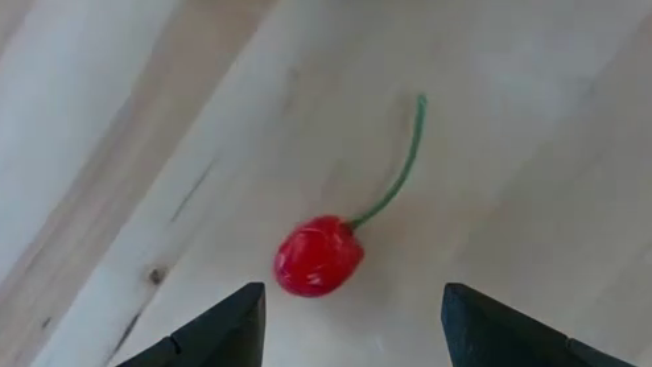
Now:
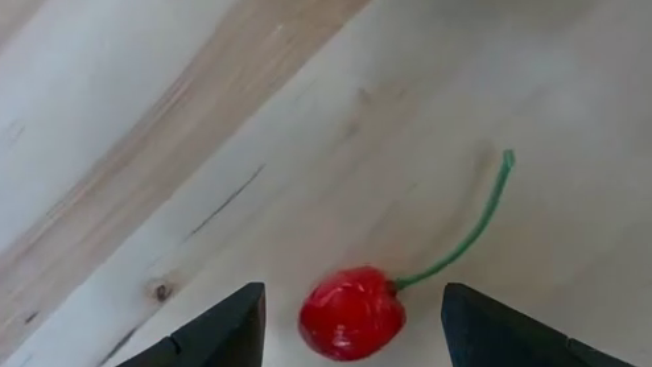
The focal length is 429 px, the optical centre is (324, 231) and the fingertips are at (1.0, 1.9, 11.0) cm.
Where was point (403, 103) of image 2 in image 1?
[327, 73]
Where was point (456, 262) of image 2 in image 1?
[396, 198]
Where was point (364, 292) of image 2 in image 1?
[321, 233]
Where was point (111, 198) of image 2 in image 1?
[98, 202]
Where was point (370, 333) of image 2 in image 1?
[334, 267]
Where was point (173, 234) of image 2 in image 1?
[156, 223]
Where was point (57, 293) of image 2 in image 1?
[65, 296]
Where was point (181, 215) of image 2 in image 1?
[160, 206]
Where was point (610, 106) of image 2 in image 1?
[500, 44]
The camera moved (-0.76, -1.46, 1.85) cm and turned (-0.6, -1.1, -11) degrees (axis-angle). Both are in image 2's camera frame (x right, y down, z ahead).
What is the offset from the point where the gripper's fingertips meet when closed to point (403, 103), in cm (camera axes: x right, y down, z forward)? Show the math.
Same point in image 1: (327, 73)
Lens distortion: small
With the camera's turn undone = (327, 73) rotated by (0.6, 1.1, 11) degrees = (366, 72)
Parallax in x = 366 - 403 = -37 px
Pixels from centre = 366 - 324 = 42 px
Depth = (focal length * move right - pixels from centre * move ahead) / parallax = (429 * (-0.76) - 42 * 1.85) / (-37) = (-326.04 - 77.7) / (-37) = -403.74 / (-37) = 10.9 cm
Right of the camera = (x - centre x) * depth / focal length = (403 - 324) * 10.9 / 429 = 2.0 cm
Down from the camera = (y - centre y) * depth / focal length = (103 - 231) * 10.9 / 429 = -3.3 cm
Offset = (right, down, depth) - fingertips = (2.0, -3.3, 10.9) - (1.0, 1.9, 11.0) = (1.0, -5.2, -0.1) cm
Between the fingers? no
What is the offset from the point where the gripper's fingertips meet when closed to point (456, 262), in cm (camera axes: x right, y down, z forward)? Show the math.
Same point in image 1: (396, 198)
Lens distortion: small
With the camera's turn undone = (396, 198) rotated by (0.6, 1.1, 11) degrees = (410, 209)
Parallax in y = 209 - 262 = -53 px
Pixels from centre = 209 - 231 = -22 px
Depth = (focal length * move down - pixels from centre * move ahead) / parallax = (429 * (-1.46) - (-22) * 1.85) / (-53) = (-626.34 - (-40.7)) / (-53) = -585.64 / (-53) = 11.0 cm
Right of the camera = (x - centre x) * depth / focal length = (456 - 324) * 11.0 / 429 = 3.4 cm
Down from the camera = (y - centre y) * depth / focal length = (262 - 231) * 11.0 / 429 = 0.8 cm
Offset = (right, down, depth) - fingertips = (3.4, 0.8, 11.0) - (1.0, 1.9, 11.0) = (2.4, -1.1, 0.0) cm
Between the fingers? maybe
